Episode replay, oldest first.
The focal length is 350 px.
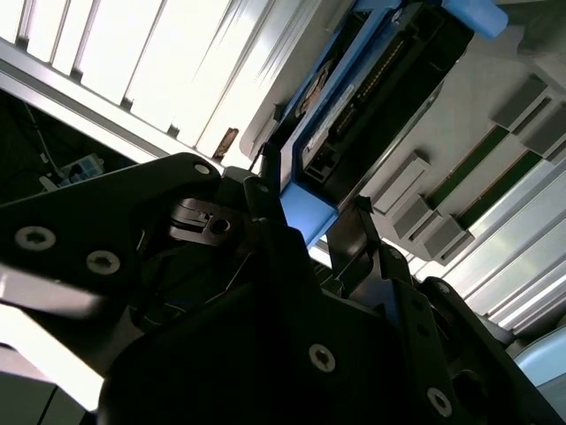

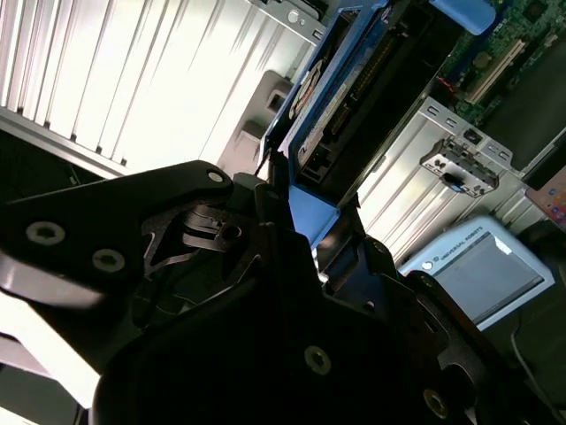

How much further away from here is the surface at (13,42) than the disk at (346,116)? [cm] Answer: 32.8
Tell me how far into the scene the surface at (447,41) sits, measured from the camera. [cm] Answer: 11.8
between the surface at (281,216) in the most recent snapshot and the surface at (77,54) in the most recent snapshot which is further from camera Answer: surface at (77,54) in the most recent snapshot
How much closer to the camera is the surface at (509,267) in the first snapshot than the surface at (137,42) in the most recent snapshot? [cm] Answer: 12.7
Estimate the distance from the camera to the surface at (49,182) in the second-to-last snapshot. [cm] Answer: 120.1
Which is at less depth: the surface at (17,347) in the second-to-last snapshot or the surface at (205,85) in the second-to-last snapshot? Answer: surface at (17,347) in the second-to-last snapshot
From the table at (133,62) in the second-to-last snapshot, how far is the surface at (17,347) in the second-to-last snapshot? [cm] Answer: 23.9
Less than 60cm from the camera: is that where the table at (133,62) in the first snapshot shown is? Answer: Yes.
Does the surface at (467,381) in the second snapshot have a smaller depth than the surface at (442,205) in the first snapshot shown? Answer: Yes.
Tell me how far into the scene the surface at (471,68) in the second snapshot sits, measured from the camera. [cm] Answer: 44.5
